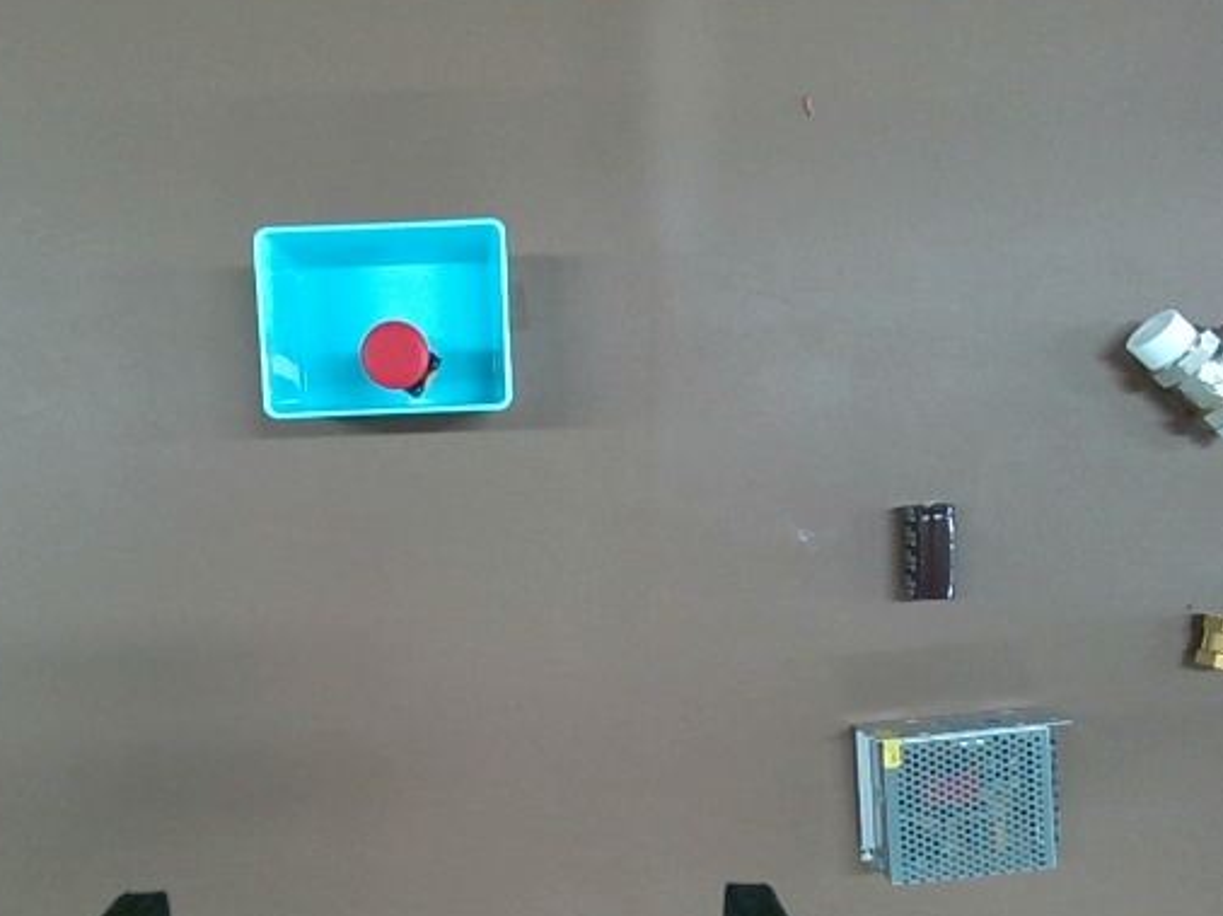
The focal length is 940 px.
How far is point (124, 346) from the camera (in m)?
0.61
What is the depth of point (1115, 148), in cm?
59.7
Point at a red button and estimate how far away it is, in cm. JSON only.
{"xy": [395, 354], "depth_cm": 53.5}
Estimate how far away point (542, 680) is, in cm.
63.0
